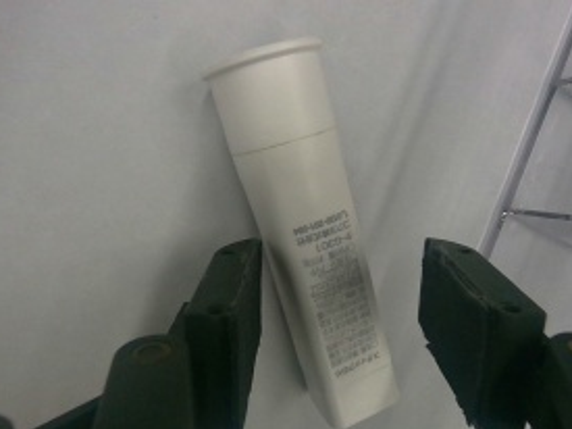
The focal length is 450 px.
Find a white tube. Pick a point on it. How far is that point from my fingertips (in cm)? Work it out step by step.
Where the fingertips would meet: at (336, 275), depth: about 11.2 cm
White tube: at (308, 223), depth: about 10.1 cm
Forward = object depth - fingertip depth = 10.1 - 11.2 = -1.1 cm
Right of the fingertips: about -0.7 cm
Down from the fingertips: about -1.2 cm
Distance = sqrt(forward^2 + right^2 + down^2) = sqrt((-1.1)^2 + (-0.7)^2 + (-1.2)^2) = 1.8 cm
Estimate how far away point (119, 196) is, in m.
0.10
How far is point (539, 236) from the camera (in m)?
0.15
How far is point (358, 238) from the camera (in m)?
0.11
